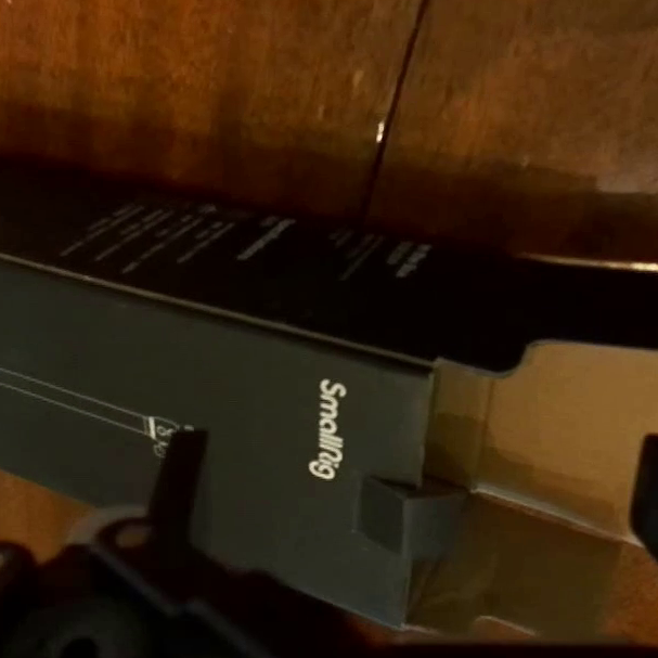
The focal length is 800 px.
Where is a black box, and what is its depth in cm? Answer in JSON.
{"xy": [53, 313], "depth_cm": 22.3}
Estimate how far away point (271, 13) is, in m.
0.225
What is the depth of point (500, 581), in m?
0.232
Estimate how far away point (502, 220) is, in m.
0.220
